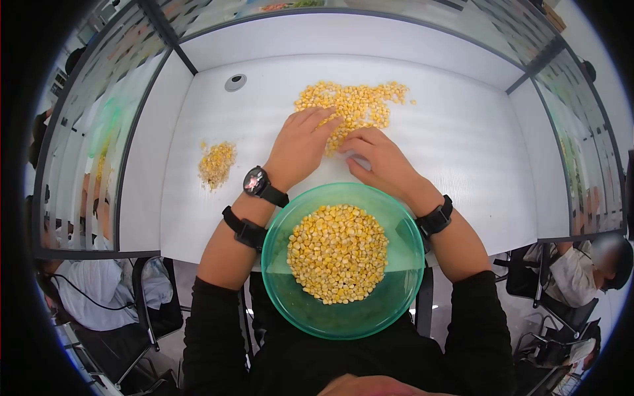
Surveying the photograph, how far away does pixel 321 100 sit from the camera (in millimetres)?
384

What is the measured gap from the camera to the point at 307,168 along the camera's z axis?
0.316m

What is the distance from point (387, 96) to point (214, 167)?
1.290 feet

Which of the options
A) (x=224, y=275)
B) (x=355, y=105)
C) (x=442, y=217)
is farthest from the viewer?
(x=355, y=105)

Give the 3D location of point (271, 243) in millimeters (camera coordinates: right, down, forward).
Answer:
(-86, 66, 271)

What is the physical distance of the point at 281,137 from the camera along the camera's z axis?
30.9cm

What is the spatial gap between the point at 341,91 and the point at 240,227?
0.331m

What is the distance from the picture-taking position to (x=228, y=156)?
0.359 m

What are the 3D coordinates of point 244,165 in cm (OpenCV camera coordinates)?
(-17.4, -6.0, 36.5)

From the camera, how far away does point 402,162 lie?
0.312m

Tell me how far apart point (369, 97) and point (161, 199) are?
0.522 metres

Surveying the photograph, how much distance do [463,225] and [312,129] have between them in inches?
11.94

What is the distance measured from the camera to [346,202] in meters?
0.329

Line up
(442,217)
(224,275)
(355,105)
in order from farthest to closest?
(355,105), (442,217), (224,275)

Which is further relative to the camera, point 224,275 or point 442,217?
point 442,217

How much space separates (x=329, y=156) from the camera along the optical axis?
1.209ft

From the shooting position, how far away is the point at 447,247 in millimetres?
289

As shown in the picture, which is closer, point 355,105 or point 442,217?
point 442,217

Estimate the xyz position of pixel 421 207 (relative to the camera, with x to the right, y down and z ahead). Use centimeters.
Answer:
(14.2, 1.8, 30.4)

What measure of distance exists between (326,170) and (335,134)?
7.2 cm

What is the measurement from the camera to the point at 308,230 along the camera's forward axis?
316 mm

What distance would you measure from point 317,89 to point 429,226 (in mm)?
351
